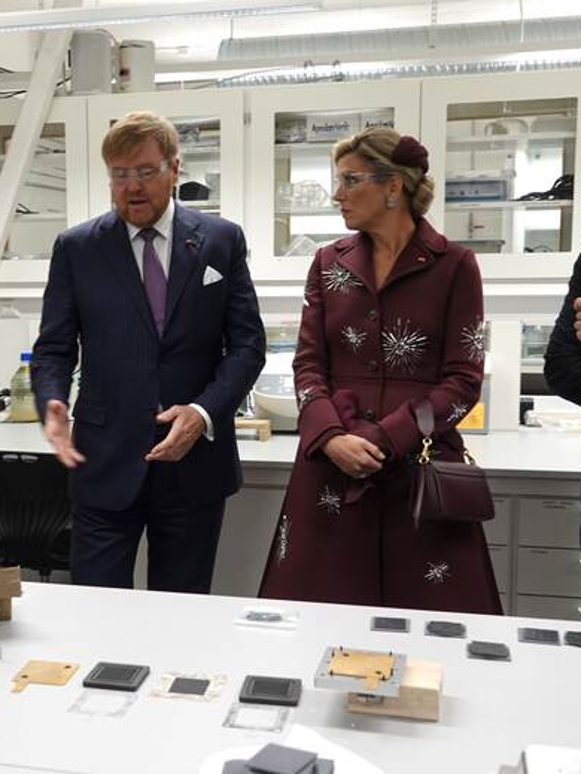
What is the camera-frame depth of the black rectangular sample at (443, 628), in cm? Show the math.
Edges: (425, 627), (466, 631)
Real size parallel to the image plane ≈ 6.8 cm
Size in pixels = √((466 - 425)² + (631 - 627)²) = 41 px
Focal length ≈ 980 px
Depth = focal length · real size / size in pixels = 980 · 6.8 / 41 = 162.5 cm
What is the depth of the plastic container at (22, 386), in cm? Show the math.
Edges: (22, 351), (22, 422)
Real size parallel to the image plane ≈ 29.2 cm
Size in pixels = 422 - 351 = 71 px
Depth = focal length · real size / size in pixels = 980 · 29.2 / 71 = 403.0 cm
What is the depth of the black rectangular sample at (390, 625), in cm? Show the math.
Edges: (370, 623), (409, 625)
Real size parallel to the image plane ≈ 6.4 cm
Size in pixels = √((409 - 370)² + (625 - 623)²) = 39 px
Depth = focal length · real size / size in pixels = 980 · 6.4 / 39 = 160.8 cm
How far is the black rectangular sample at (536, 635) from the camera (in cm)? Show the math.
Edges: (517, 634), (560, 637)
Real size parallel to the image plane ≈ 6.8 cm
Size in pixels = √((560 - 517)² + (637 - 634)²) = 43 px
Depth = focal length · real size / size in pixels = 980 · 6.8 / 43 = 155.0 cm
